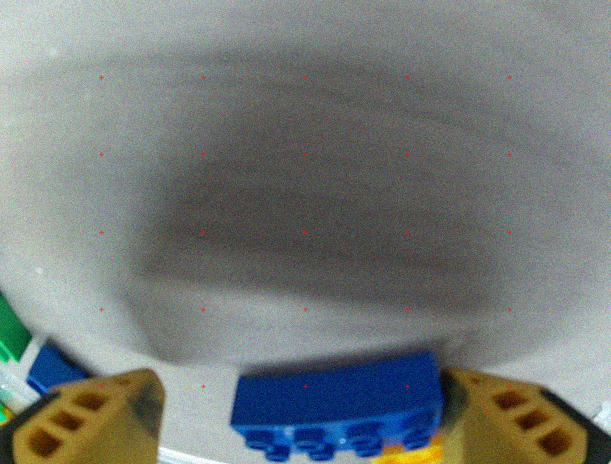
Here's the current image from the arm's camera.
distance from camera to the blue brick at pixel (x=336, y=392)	3 in
